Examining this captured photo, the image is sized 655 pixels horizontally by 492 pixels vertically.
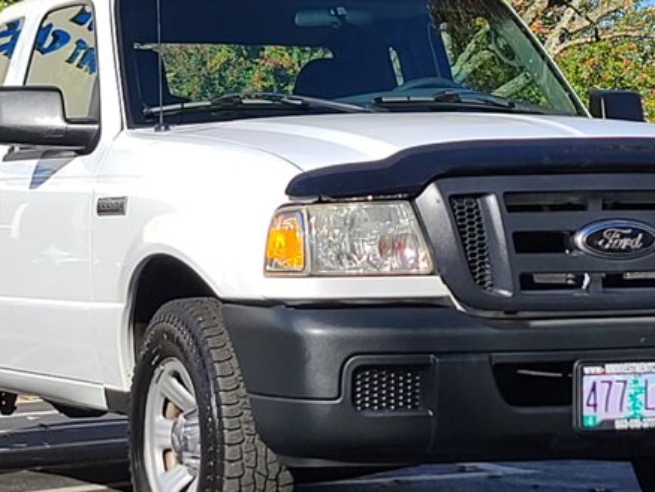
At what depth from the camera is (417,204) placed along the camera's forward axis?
5411 mm

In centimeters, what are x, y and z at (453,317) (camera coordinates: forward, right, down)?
(536, 35, 20)

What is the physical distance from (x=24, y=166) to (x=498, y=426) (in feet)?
8.40

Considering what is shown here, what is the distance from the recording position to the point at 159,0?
23.2 feet

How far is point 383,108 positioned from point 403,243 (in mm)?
1376

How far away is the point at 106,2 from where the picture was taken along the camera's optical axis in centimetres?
706

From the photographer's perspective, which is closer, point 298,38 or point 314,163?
point 314,163

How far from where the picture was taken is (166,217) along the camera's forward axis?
19.6ft

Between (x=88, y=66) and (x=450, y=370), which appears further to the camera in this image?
(x=88, y=66)

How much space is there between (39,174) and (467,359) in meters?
2.28

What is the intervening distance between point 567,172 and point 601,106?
191cm

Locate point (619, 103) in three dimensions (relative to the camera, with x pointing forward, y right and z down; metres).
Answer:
(7.36, 1.10, -0.53)

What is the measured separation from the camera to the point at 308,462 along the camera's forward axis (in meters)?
5.46

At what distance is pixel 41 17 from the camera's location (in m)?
7.74

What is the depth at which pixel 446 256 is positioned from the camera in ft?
17.6

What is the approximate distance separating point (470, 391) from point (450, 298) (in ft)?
0.87

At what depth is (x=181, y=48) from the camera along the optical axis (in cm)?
691

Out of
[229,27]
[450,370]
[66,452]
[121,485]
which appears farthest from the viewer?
[66,452]

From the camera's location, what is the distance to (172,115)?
6.68 meters

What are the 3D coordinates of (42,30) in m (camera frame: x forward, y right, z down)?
(7.70, -1.11, -0.84)

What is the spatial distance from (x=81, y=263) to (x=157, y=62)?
784mm

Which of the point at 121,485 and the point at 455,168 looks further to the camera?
the point at 121,485

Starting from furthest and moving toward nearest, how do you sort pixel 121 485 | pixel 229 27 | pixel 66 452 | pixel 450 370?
pixel 66 452
pixel 121 485
pixel 229 27
pixel 450 370
